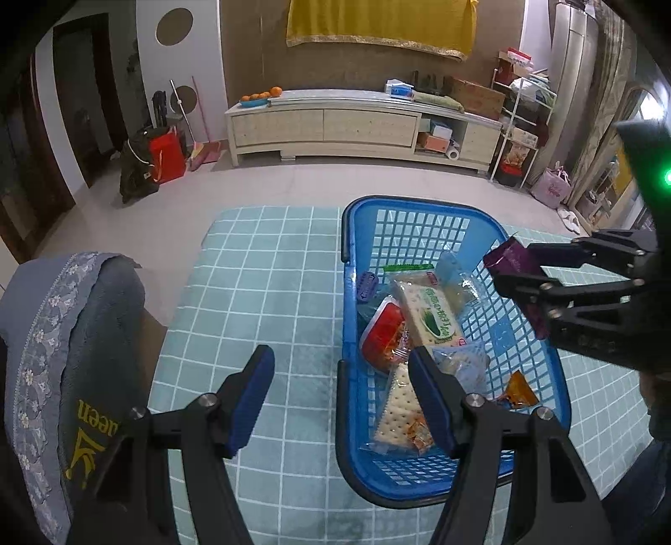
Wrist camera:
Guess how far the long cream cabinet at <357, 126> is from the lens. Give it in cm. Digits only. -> 127.5
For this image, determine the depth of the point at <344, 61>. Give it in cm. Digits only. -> 119.7
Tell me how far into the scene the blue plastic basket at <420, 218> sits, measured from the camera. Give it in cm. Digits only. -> 26.6
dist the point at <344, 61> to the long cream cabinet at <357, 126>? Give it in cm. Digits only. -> 53.4
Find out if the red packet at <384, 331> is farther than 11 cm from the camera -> Yes.
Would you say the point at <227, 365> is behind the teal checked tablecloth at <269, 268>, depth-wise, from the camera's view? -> No.
